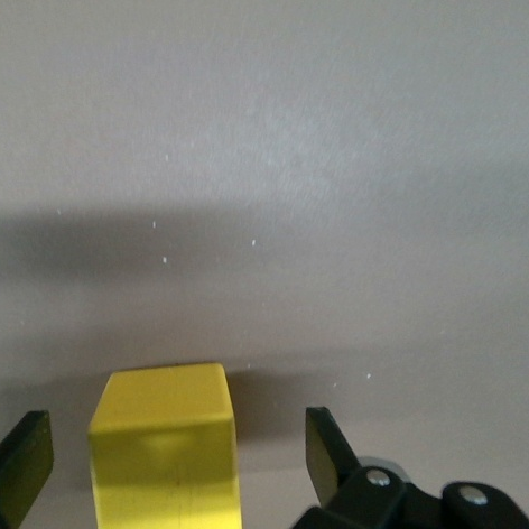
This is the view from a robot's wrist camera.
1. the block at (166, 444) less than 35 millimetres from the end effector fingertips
yes
